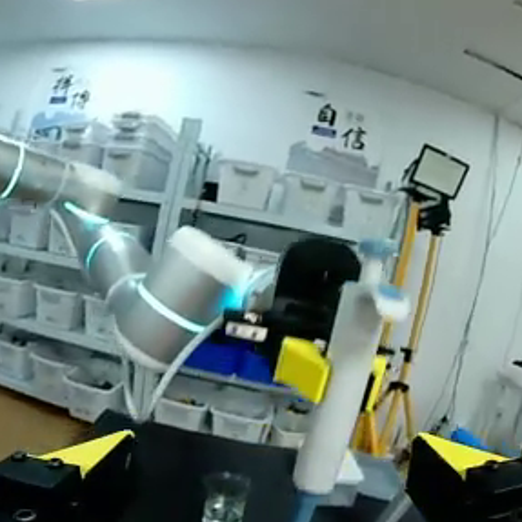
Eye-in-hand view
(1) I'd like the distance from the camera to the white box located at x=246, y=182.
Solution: 1.83 m
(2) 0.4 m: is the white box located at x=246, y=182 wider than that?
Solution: No
